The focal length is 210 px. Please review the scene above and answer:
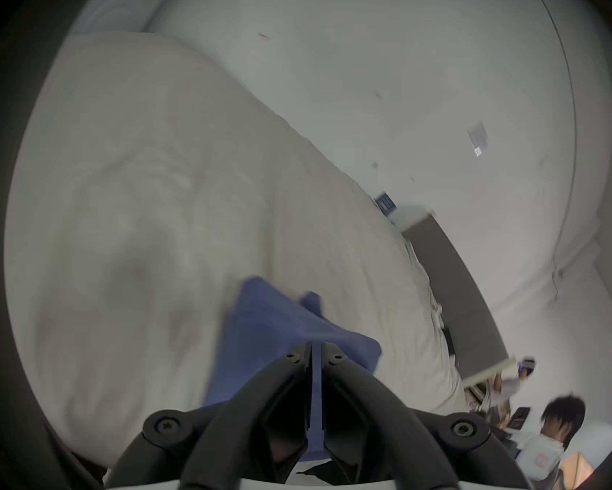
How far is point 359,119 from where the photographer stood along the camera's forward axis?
39.45 inches

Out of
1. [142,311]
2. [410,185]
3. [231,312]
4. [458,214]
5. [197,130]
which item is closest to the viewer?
[142,311]

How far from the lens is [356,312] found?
38.6cm

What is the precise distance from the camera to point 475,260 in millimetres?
2002

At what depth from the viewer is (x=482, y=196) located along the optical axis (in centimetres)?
135.8

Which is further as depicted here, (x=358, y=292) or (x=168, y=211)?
(x=358, y=292)

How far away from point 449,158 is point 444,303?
1.003 metres

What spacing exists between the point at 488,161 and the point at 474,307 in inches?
46.43

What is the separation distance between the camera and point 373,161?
1189 millimetres

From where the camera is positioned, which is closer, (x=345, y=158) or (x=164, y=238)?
(x=164, y=238)

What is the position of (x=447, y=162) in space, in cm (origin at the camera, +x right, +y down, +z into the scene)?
(99.5, -60.5, 117.0)

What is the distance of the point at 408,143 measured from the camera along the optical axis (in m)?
1.099

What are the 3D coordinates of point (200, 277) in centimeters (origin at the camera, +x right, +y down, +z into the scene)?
(-10.9, 3.2, 19.3)

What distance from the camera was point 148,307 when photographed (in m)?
0.138

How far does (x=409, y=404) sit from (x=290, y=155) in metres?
0.747

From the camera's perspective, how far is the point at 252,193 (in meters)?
0.339

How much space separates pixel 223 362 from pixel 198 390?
0.037 metres

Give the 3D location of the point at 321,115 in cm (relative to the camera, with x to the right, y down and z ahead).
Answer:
(7.5, -70.5, 98.0)

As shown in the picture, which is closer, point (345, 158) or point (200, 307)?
point (200, 307)

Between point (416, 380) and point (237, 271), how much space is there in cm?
53.5

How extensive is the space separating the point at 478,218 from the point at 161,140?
7.557 ft

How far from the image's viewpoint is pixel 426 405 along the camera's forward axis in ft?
1.289

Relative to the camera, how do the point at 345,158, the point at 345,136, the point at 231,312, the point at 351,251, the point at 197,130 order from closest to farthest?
the point at 231,312 → the point at 197,130 → the point at 351,251 → the point at 345,136 → the point at 345,158
